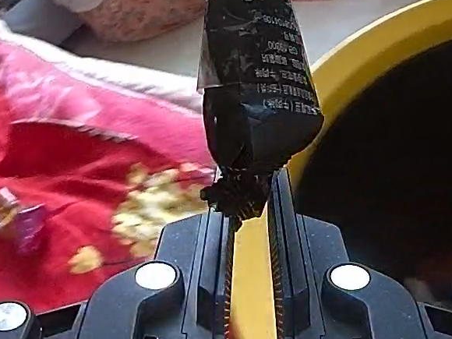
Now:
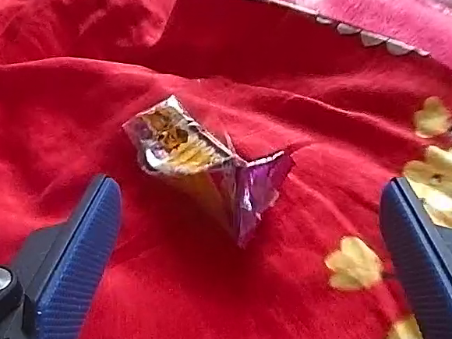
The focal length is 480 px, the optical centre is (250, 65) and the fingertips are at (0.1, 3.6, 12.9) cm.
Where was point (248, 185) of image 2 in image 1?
[24, 222]
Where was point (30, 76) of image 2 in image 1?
out of view
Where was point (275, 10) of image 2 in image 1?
[60, 128]
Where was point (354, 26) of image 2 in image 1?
[102, 129]
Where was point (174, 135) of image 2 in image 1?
[4, 210]
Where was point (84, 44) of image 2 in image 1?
out of view
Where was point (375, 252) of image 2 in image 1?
[98, 252]
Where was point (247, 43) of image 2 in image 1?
[49, 151]
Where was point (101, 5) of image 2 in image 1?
out of view
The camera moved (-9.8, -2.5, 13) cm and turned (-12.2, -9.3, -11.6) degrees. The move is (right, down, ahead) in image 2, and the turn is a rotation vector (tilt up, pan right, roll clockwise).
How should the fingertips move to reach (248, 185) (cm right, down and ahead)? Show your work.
In image 1: (24, 222)
Lens distortion: too large to triangulate
Depth by eye ≈ 14.5 cm
Right of the camera = (x − centre x) × depth ÷ focal length = (248 − 250) × 14.5 ÷ 480 = -0.1 cm
Down from the camera = (y − centre y) × depth ÷ focal length = (185 − 65) × 14.5 ÷ 480 = 3.6 cm
Offset = (right, down, depth) − fingertips = (-0.1, 3.6, 14.5) − (0.1, 3.6, 12.9) = (-0.2, 0.0, 1.6) cm
Between the fingers? no
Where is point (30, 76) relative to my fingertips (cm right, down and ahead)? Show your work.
In image 1: out of view, so can't triangulate
Depth by eye ≈ 25.5 cm
Right of the camera ≈ -12.7 cm
Down from the camera ≈ 0.6 cm
Offset = (right, down, depth) − fingertips = (-12.7, 0.6, 25.5) − (0.1, 3.6, 12.9) = (-12.8, -3.0, 12.6) cm
Between the fingers? no
